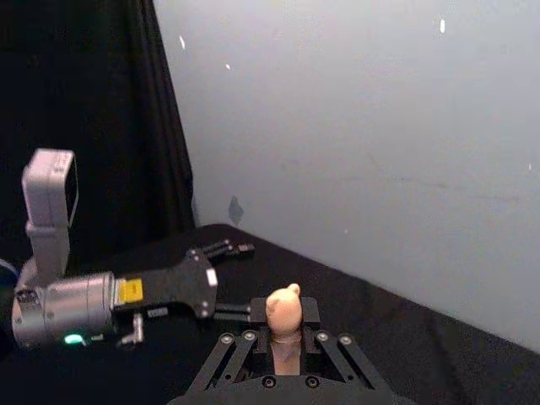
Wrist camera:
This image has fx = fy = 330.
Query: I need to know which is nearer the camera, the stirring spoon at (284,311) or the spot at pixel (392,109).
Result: the stirring spoon at (284,311)
